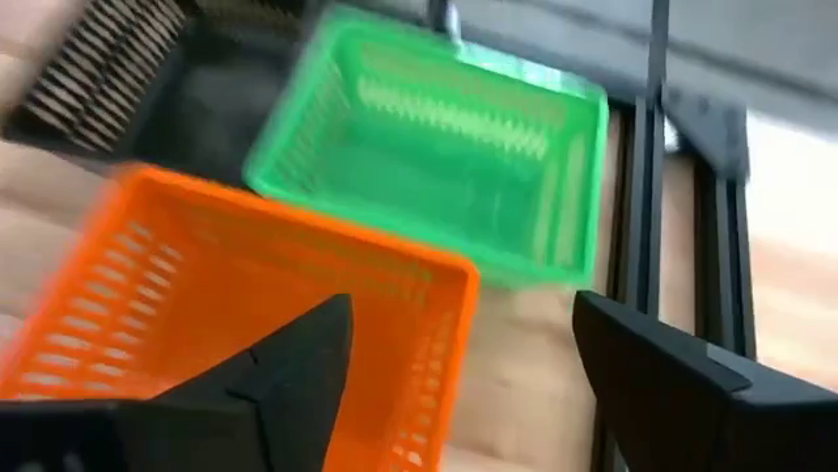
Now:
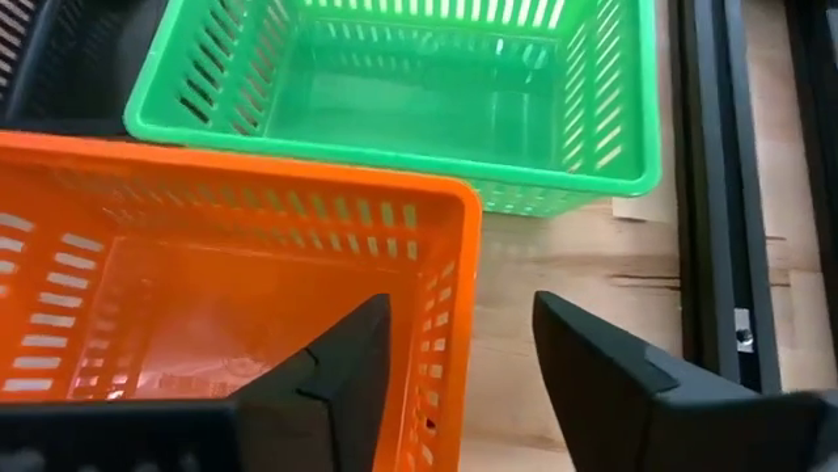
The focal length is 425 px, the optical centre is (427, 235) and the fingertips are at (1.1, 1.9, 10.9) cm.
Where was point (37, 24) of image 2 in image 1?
[162, 78]
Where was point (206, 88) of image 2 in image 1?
[295, 157]
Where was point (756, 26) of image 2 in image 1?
[671, 172]
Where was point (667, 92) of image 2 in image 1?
[608, 212]
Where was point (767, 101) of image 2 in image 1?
[673, 229]
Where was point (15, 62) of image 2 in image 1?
[137, 105]
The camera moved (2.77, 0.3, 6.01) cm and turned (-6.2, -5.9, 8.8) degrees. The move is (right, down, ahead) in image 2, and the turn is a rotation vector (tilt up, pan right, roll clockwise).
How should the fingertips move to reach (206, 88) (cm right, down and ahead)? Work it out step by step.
Match in image 1: (295, 157)
Lens distortion: small
Corrected for the turn = (295, 157) rotated by (6.2, 5.9, -8.8) degrees = (325, 129)
Disparity in x = 325 − 206 = 119 px
Pixels from centre = 325 − 427 = -102 px
Depth = (focal length × move right − pixels from centre × move ahead) / disparity = (425 × 2.77 − (-102) × 6.01) / 119 = (1177.25 − (-613.02)) / 119 = 1790.27 / 119 = 15.0 cm
Right of the camera = (x − centre x) × depth / focal length = (206 − 427) × 15.0 / 425 = -7.8 cm
Down from the camera = (y − centre y) × depth / focal length = (88 − 235) × 15.0 / 425 = -5.2 cm
From the fingertips = (right, down, depth) − fingertips = (-7.8, -5.2, 15.0) − (1.1, 1.9, 10.9) = (-8.9, -7.1, 4.1) cm
Between the fingers? no
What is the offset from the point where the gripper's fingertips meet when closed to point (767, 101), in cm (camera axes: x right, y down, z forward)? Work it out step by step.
Match in image 1: (673, 229)
Lens distortion: small
Corrected for the turn = (673, 229) rotated by (6.2, 5.9, -8.8) degrees = (731, 136)
Disparity in x = 731 − 767 = -36 px
Pixels from centre = 731 − 427 = 304 px
Depth = (focal length × move right − pixels from centre × move ahead) / disparity = (425 × 2.77 − 304 × 6.01) / (-36) = (1177.25 − 1827.04) / (-36) = -649.79 / (-36) = 18.0 cm
Right of the camera ≈ 14.6 cm
Down from the camera ≈ -5.8 cm
From the fingertips = (right, down, depth) − fingertips = (14.6, -5.8, 18.0) − (1.1, 1.9, 10.9) = (13.5, -7.7, 7.1) cm
Between the fingers? no
